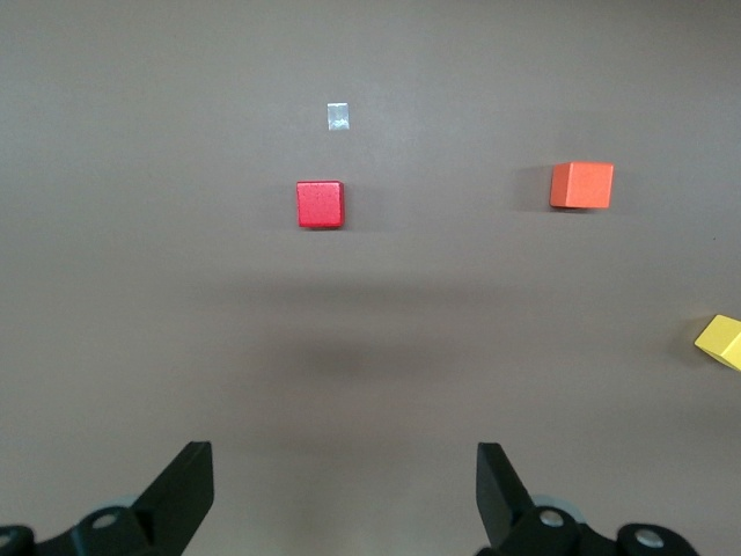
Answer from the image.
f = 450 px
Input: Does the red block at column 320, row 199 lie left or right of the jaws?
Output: left
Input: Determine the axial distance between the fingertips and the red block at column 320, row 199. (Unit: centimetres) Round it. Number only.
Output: 34
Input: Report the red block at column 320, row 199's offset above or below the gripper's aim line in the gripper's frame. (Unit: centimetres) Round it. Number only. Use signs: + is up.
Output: 12
